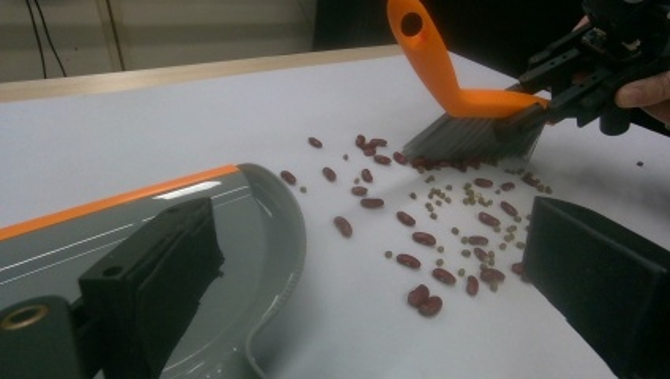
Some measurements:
Prompt: Camera-to-pan at (237, 229) range? In m, please. Just the number.
Response: 0.218

Prompt: Which is farther out, the spot at (124, 35) or the spot at (539, 346)?
Response: spot at (124, 35)

Prompt: Which one's nearer, the spot at (411, 256) or the spot at (225, 123)?
Response: spot at (411, 256)

Prompt: which one closer to camera, the spot at (345, 37) or the spot at (79, 198)?
Response: spot at (79, 198)

Prompt: distance from the spot at (345, 37) to the pan at (237, 229)? In m, please. Just the number.
Response: 1.417

Prompt: Distance from the spot at (124, 35) to the spot at (283, 226)? In m, please. Just the number.
Response: 1.358

Prompt: What is the depth value of the spot at (283, 226)? In m, please. Just the number.
Response: 0.220

